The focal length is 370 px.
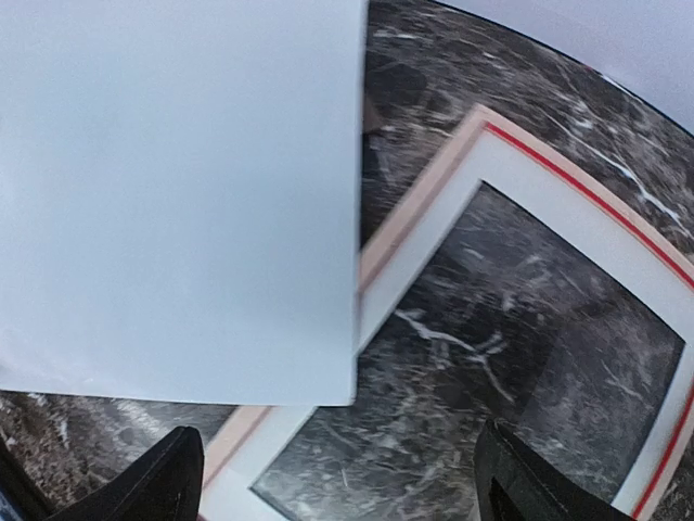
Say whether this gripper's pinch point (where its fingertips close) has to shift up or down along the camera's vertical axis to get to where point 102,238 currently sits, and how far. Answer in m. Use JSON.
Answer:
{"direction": "up", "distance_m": 0.068}

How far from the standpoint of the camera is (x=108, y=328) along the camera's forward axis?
22.5cm

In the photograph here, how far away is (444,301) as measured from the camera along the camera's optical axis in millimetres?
271

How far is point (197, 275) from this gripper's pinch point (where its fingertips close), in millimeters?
164

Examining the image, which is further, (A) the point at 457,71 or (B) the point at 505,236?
(A) the point at 457,71

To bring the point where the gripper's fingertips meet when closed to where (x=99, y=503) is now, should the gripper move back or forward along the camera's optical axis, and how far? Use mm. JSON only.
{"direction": "back", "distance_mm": 42}

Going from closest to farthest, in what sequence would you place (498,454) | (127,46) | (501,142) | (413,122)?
(498,454)
(127,46)
(501,142)
(413,122)

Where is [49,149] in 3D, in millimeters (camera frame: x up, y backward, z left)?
(88, -223, 227)

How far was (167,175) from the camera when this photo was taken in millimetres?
218

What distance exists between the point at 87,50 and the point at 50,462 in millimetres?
371

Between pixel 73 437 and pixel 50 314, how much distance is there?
0.408 feet

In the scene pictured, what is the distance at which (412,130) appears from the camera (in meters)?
0.319

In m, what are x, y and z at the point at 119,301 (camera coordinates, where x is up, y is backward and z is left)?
(-0.027, -0.225, 0.149)

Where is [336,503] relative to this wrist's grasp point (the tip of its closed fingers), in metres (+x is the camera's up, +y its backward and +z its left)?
(-0.122, -0.136, 0.001)

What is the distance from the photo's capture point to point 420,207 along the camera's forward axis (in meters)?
0.287

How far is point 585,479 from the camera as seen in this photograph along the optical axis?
0.215 metres

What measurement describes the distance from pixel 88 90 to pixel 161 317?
0.184m

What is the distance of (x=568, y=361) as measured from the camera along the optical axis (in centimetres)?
24.7

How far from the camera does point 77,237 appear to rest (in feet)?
0.737

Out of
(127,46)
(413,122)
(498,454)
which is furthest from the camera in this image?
(413,122)

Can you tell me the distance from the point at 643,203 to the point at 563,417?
0.227 meters

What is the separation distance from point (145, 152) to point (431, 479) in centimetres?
30.0

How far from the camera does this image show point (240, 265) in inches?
9.03

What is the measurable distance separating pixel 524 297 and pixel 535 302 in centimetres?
1.0

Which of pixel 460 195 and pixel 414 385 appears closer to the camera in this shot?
pixel 414 385

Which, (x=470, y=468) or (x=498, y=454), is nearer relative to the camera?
(x=498, y=454)

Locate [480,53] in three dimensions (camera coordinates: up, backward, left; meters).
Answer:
(0.230, -0.348, -0.160)
